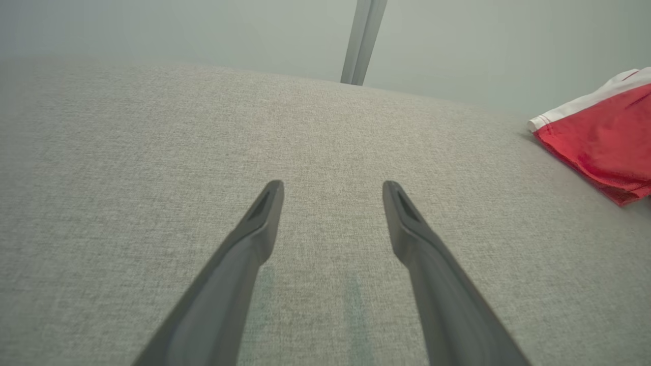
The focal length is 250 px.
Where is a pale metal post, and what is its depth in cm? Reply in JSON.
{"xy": [362, 40], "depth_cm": 63.6}
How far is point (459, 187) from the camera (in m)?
0.21
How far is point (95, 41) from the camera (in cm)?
52.4
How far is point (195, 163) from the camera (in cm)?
17.6
